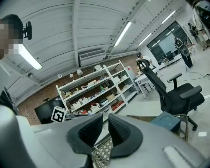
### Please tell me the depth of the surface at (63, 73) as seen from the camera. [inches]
approximately 87.7 in

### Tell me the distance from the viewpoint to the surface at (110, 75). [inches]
approximately 93.2 in

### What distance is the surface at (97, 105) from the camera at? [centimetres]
approximately 185.1 cm

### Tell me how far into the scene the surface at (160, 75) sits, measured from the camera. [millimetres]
approximately 1486 mm

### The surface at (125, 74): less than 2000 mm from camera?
no

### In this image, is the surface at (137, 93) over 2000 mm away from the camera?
yes

